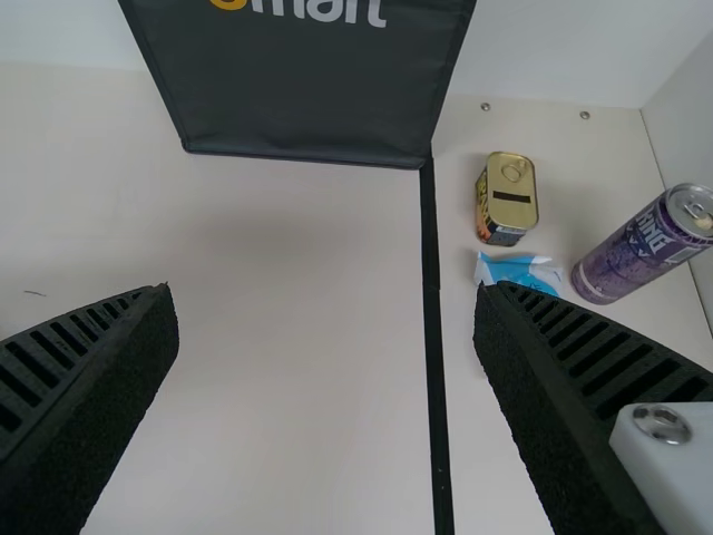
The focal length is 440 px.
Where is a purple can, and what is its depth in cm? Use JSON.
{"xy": [672, 229], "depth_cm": 35.3}
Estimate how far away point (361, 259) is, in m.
0.481
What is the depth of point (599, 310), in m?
0.477
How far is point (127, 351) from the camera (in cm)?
8.8
